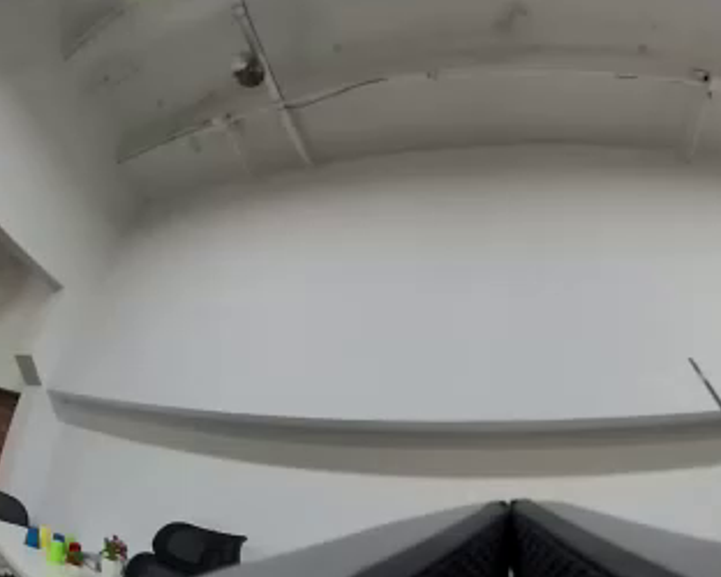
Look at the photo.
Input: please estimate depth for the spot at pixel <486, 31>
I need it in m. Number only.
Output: 1.532
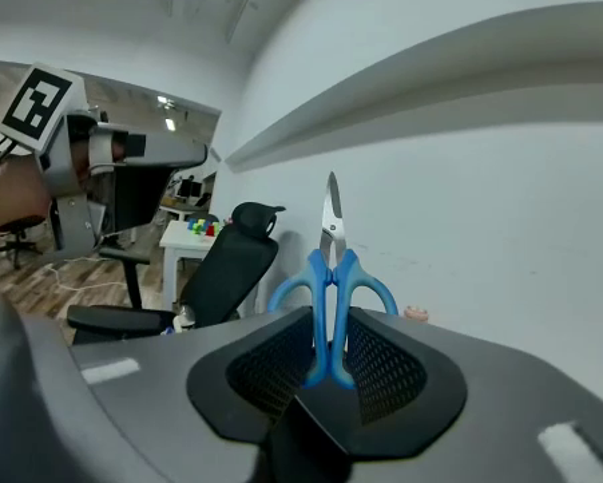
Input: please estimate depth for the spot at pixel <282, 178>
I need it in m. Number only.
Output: 1.110
